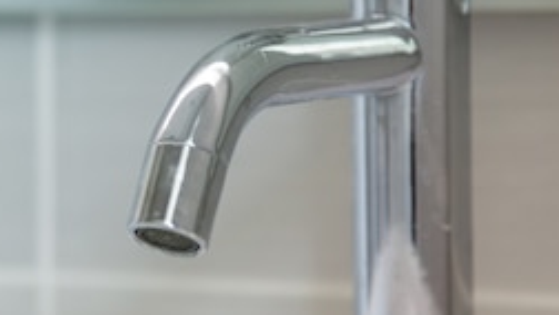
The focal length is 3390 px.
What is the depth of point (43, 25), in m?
1.070
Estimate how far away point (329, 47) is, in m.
0.894
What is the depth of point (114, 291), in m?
1.067
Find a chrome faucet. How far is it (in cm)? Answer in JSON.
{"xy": [391, 145], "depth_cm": 92.8}
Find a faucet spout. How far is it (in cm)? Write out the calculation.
Location: (240, 98)
Edge pixels: (131, 218), (393, 18)
Span in the image = √((393 - 131)² + (218 - 18)²) = 330 px
True span ≈ 8.4 cm
Depth = focal length × true span / span in the image = 3390 × 8.4 / 330 = 86.3 cm
